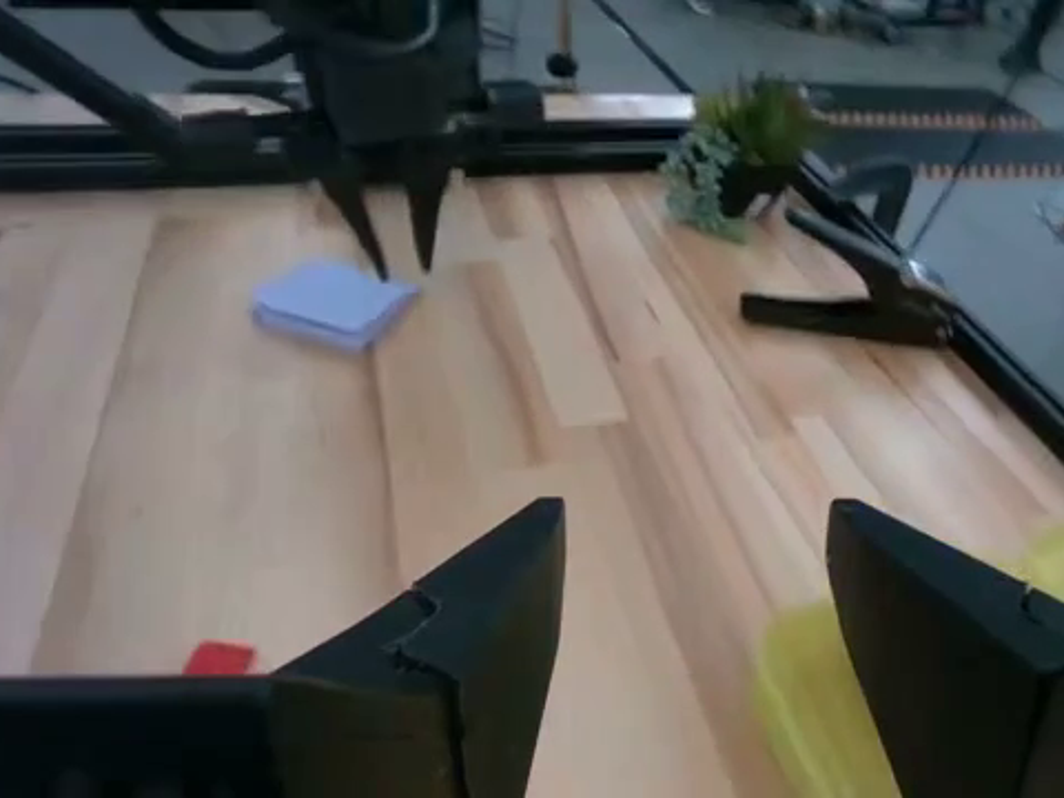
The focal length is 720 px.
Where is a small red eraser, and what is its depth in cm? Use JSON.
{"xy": [222, 657], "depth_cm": 28.1}
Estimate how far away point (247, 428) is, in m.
0.372
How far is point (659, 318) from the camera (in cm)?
49.4
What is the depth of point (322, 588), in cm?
31.1
